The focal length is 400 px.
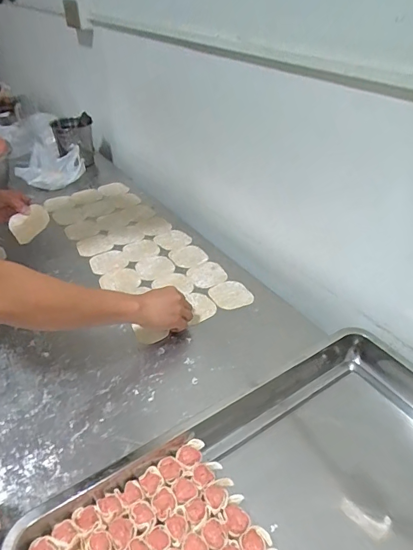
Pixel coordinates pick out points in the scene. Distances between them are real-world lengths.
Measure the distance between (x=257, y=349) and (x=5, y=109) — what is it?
4.990 ft

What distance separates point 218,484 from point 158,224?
0.662 m

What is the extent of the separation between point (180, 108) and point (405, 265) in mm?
784

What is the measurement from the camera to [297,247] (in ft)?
2.673

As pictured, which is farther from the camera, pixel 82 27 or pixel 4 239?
pixel 82 27

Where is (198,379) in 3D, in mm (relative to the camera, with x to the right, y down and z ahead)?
(-13, 170, 651)

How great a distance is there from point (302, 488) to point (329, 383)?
0.179m

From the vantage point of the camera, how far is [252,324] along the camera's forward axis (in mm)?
741

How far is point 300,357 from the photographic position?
0.627 metres

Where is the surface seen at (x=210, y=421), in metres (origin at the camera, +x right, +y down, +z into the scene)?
(0.006, 0.202, 0.550)

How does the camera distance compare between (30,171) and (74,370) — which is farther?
(30,171)

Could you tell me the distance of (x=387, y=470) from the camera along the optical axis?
534mm

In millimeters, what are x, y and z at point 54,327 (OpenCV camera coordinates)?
(-215, 75, 566)

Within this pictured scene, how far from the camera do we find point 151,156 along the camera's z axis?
116.0 centimetres

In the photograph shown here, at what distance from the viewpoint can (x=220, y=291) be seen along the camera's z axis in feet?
2.683

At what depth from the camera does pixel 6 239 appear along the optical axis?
0.955 metres

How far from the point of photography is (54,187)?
1.156 metres

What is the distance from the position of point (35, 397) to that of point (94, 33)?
1.016 metres

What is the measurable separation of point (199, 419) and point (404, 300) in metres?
0.368

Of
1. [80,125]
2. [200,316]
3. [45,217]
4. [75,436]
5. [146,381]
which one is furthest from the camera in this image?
[80,125]

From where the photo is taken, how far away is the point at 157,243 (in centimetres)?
95.2

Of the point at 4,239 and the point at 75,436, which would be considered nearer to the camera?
the point at 75,436

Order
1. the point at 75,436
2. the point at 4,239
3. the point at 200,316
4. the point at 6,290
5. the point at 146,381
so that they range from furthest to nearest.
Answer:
the point at 4,239 > the point at 200,316 > the point at 146,381 > the point at 75,436 > the point at 6,290
